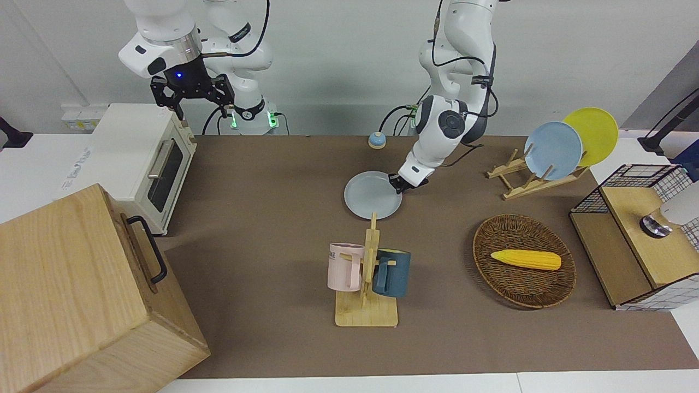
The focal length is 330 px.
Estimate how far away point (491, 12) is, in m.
0.792
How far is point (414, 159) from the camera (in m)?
0.879
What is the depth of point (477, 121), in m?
0.849
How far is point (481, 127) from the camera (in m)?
0.853
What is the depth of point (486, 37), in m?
0.806
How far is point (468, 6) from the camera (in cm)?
78.0
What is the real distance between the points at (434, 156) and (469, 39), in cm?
29.1
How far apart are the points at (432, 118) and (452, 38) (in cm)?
21.2
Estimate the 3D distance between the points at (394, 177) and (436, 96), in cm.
25.9
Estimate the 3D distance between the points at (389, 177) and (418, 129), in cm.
18.9
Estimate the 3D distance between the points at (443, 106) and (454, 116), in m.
0.049
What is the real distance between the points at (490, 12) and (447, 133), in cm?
31.1
